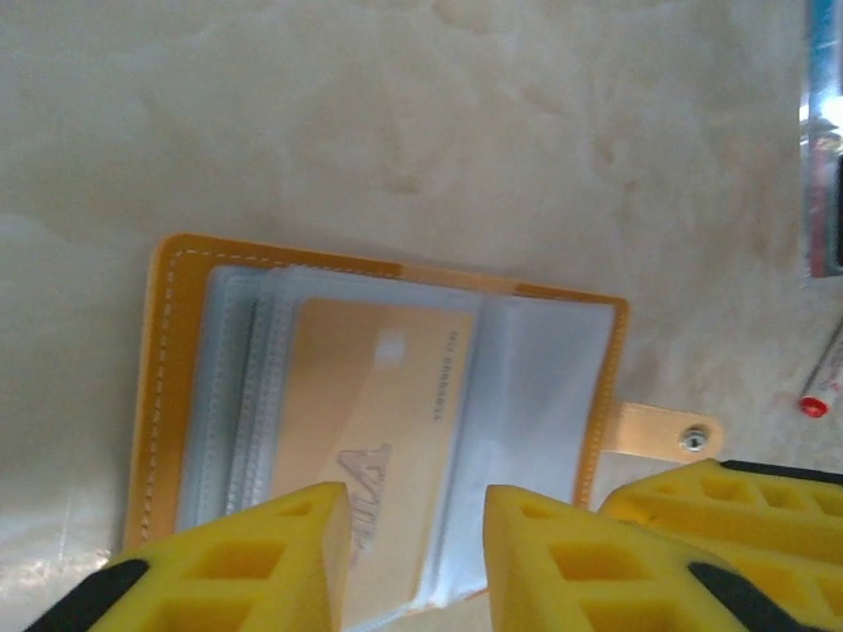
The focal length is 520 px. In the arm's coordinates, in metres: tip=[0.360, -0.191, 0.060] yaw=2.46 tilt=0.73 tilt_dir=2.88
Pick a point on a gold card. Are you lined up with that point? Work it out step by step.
Gold card: pixel (373, 394)
Where the gripper would land, going straight down: (329, 450)
Gap right in the image ≈ 0.012 m
Gap up in the image ≈ 0.011 m
Image right, in the arm's axes = (cos(yaw), sin(yaw)) = (cos(2.46), sin(2.46)) = (-0.777, 0.630)
Image up, in the arm's axes = (-sin(yaw), cos(yaw)) = (-0.630, -0.777)
Move = gap right * image right + gap up * image up = 0.012 * (-0.777, 0.630) + 0.011 * (-0.630, -0.777) = (-0.016, -0.001) m
New position = tip + move = (0.360, -0.191) + (-0.016, -0.001) = (0.344, -0.192) m
Distance to move = sqrt((-0.016)^2 + (-0.001)^2) = 0.016 m
Lined up (within 0.02 m)? 0.016 < 0.02, so yes
